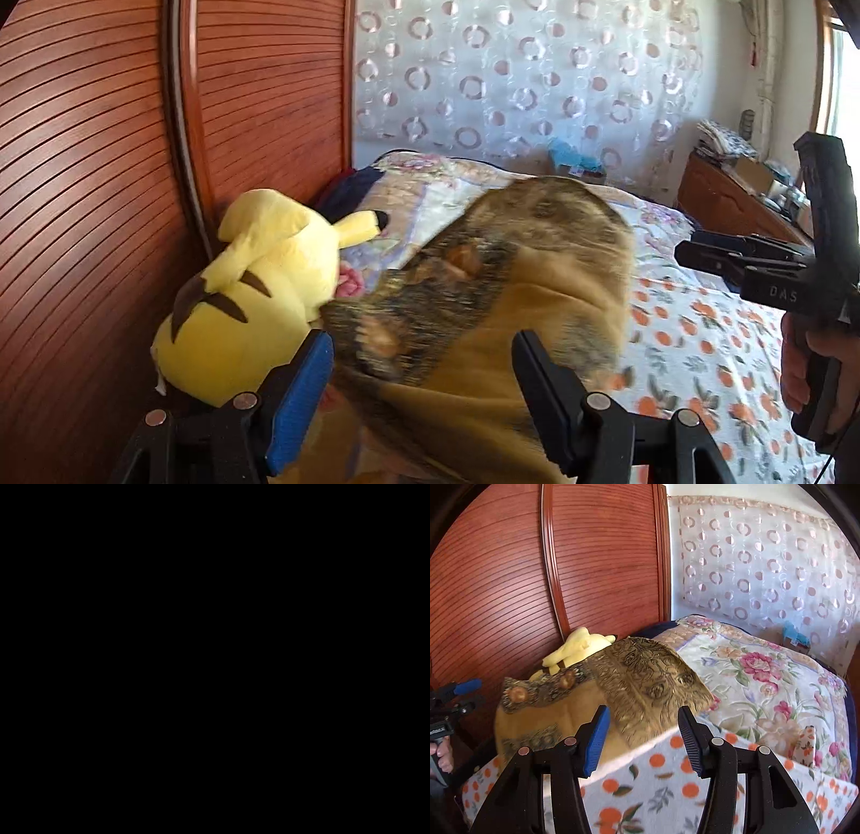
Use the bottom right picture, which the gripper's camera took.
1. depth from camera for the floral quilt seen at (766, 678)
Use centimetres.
63.9 centimetres.
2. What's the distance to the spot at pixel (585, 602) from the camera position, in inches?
26.0 inches.
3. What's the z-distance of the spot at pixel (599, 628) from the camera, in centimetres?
76.7 centimetres.
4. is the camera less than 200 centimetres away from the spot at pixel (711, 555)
Yes.
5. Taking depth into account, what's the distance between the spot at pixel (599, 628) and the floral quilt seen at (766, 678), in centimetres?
82.6 centimetres.
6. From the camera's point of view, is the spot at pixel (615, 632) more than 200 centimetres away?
No.
